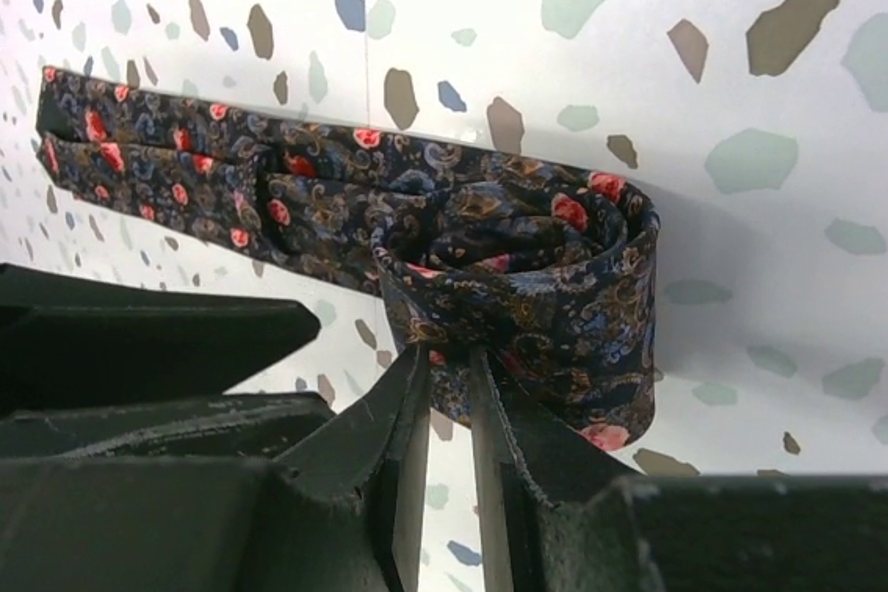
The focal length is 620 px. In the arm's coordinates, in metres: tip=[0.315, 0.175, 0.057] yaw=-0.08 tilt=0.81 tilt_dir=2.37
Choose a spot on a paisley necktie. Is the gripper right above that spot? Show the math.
Paisley necktie: pixel (520, 256)
Where the gripper would land: (448, 359)
Gap right in the picture ≈ 0.003 m
Gap up in the picture ≈ 0.020 m
Picture right, in the arm's axes = (cos(yaw), sin(yaw)) = (cos(-0.08), sin(-0.08)) = (0.997, -0.080)
Picture up, in the arm's axes = (-sin(yaw), cos(yaw)) = (0.080, 0.997)
Move = gap right * picture right + gap up * picture up = 0.003 * (0.997, -0.080) + 0.020 * (0.080, 0.997) = (0.005, 0.020) m
Target = tip + move = (0.315, 0.175) + (0.005, 0.020) = (0.320, 0.195) m
Length of the move = sqrt(0.005^2 + 0.020^2) = 0.021 m
Lined up (within 0.02 m)? 0.021 >= 0.02, so no
